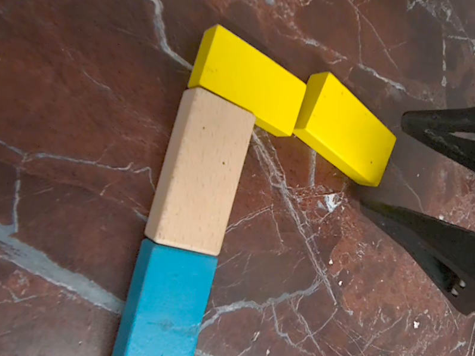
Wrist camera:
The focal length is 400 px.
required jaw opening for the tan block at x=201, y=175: 3.2 cm
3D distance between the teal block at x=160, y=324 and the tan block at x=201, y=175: 5.8 cm
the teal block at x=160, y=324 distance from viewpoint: 16.0 cm
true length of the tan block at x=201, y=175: 5.9 cm
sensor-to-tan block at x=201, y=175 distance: 16.2 cm
